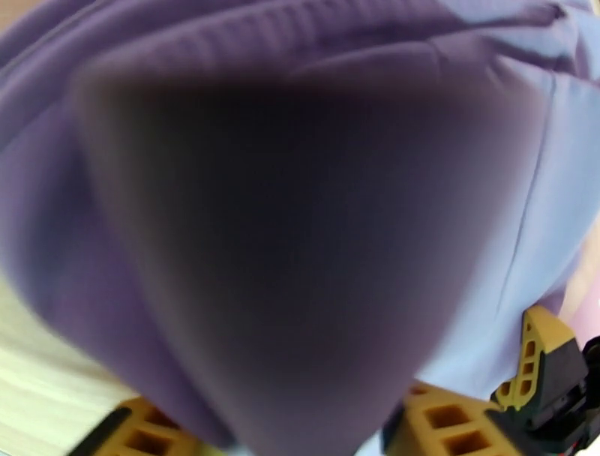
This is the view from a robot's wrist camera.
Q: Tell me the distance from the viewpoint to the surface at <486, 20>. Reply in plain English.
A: The camera sees the surface at <486, 20> at a depth of 60 mm.
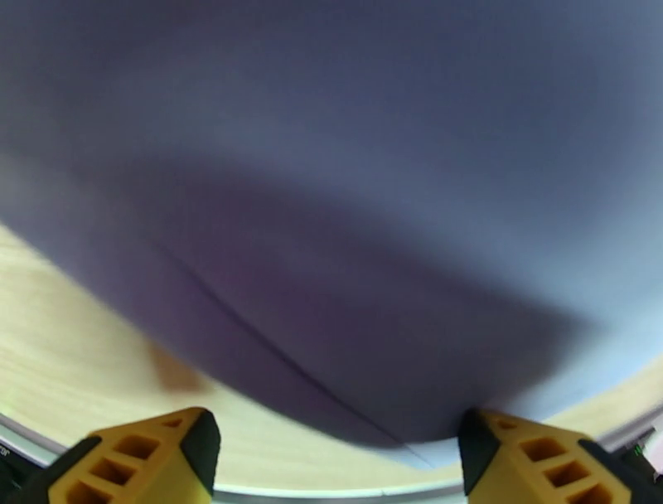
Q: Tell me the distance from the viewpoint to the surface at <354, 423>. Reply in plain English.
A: The camera sees the surface at <354, 423> at a depth of 109 mm.
